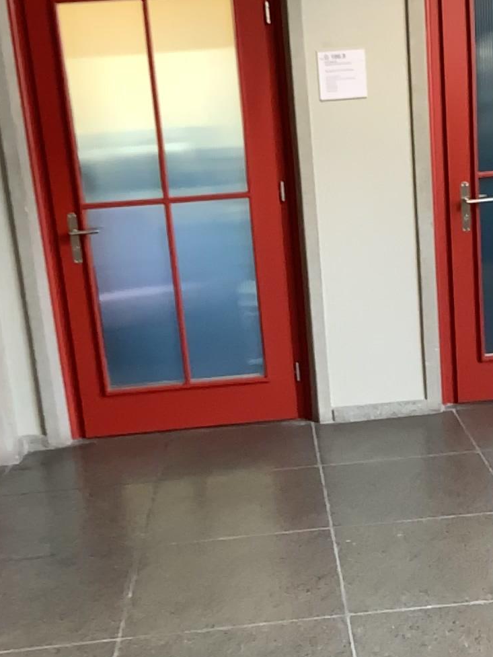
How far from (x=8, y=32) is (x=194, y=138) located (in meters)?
0.91

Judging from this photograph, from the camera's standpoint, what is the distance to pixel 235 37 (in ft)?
16.0

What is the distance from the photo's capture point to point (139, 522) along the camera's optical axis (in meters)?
4.12

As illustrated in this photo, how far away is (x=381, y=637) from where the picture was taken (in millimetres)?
3059

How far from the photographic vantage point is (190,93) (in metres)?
4.94

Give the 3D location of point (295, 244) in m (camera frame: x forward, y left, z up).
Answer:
(4.98, -0.23, 0.38)

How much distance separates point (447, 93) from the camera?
4.91m

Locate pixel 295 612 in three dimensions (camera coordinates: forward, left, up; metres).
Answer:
(3.27, -0.15, -0.87)

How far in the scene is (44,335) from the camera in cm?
509

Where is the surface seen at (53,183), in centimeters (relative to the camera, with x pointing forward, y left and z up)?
(499, 86, 65)

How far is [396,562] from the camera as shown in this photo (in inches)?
140

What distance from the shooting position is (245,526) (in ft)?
13.0

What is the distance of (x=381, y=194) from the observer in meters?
4.93
